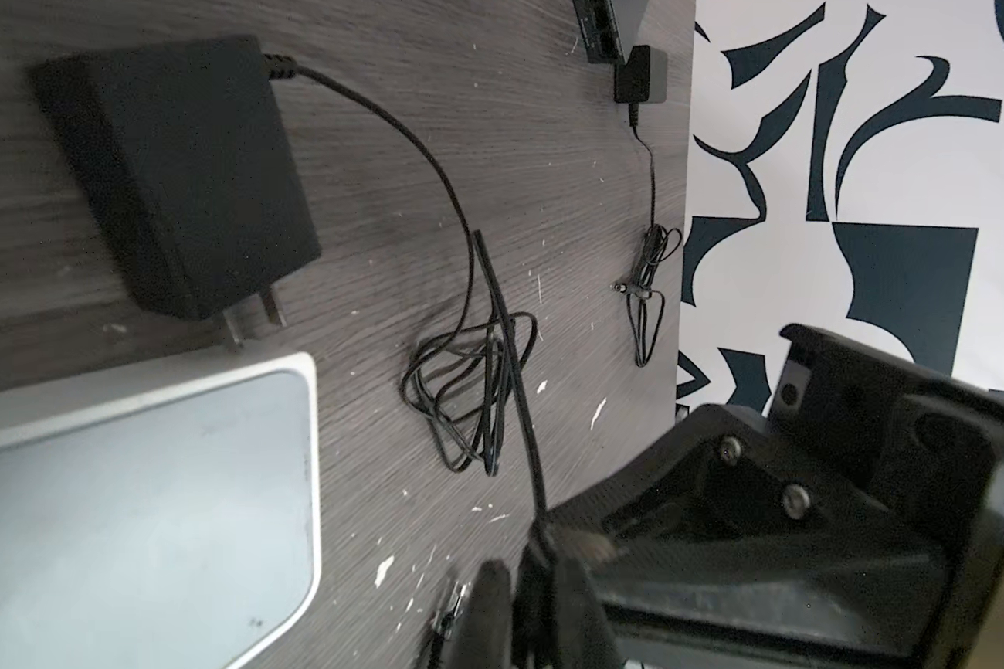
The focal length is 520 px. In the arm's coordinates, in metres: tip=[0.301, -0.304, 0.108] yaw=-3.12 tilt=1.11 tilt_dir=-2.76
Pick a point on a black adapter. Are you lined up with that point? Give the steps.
Black adapter: at (165, 118)
Going straight down, the gripper lands at: (262, 498)
Offset right in the image ≈ -0.017 m
Offset up in the image ≈ 0.080 m
Image right, in the arm's axes = (cos(yaw), sin(yaw)) = (cos(-3.12), sin(-3.12)) = (-1.000, -0.022)
Image up, in the arm's axes = (-sin(yaw), cos(yaw)) = (0.022, -1.000)
Move = offset right · image right + offset up · image up = -0.017 · (-1.000, -0.022) + 0.080 · (0.022, -1.000) = (0.019, -0.080) m
Target = tip + move = (0.301, -0.304) + (0.019, -0.080) = (0.320, -0.384) m
Distance to move = √(0.019² + (-0.080)²) = 0.082 m
Lined up (within 0.02 m)? 0.082 ≥ 0.02, so no
